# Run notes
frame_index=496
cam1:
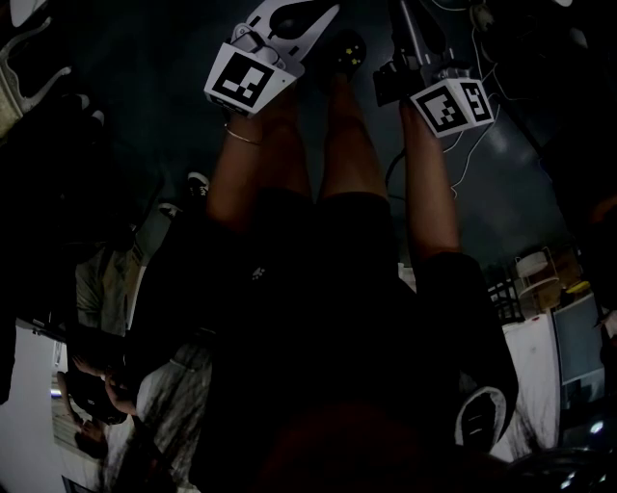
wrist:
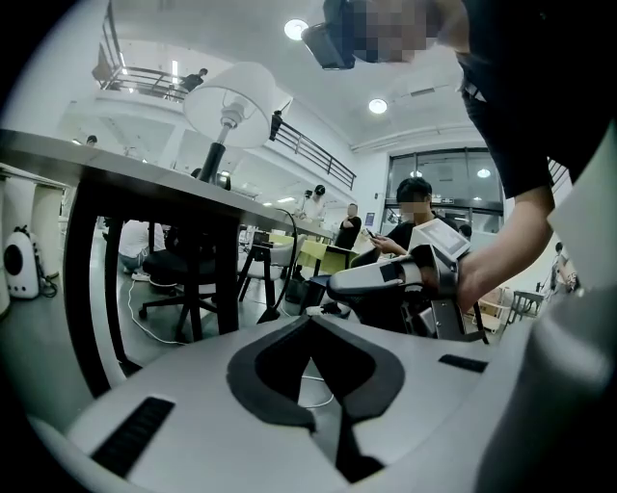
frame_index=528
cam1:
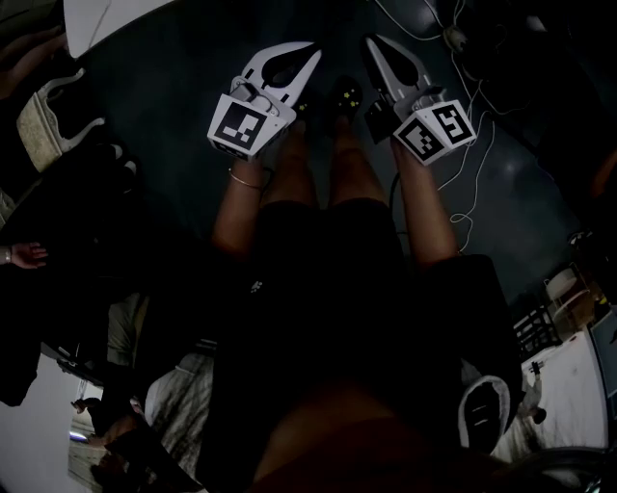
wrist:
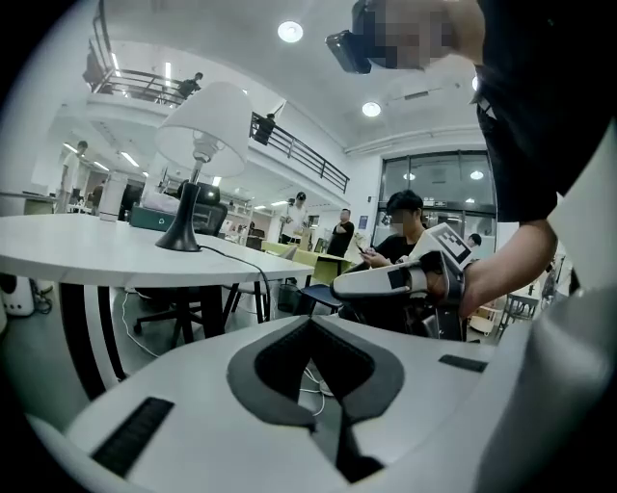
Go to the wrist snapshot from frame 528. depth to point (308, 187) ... 3.92 metres
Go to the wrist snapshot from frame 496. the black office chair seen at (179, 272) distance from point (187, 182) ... 0.71 metres
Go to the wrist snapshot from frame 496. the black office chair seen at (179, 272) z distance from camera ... 0.56 metres
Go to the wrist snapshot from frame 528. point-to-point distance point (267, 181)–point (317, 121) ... 2.61 metres
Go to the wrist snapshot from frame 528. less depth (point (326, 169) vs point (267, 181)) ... Point (267, 181)
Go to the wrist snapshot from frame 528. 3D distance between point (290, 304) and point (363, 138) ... 5.75 metres
